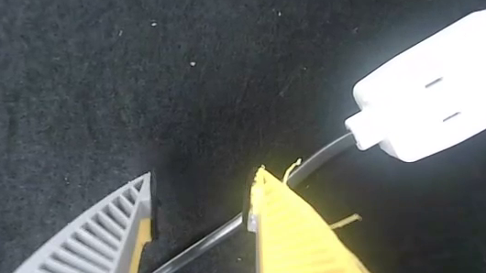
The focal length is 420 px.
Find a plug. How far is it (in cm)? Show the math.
Position in the image: (435, 96)
Edge pixels: (412, 47), (464, 139)
Apparent span = √((464 − 412)² + (139 − 47)²) = 106 px
Physical span ≈ 3.2 cm
Depth = focal length × physical span / apparent span = 420 × 3.2 / 106 = 12.7 cm
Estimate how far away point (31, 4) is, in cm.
13.5
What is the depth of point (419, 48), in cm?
12.3
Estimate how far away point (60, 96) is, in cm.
13.8
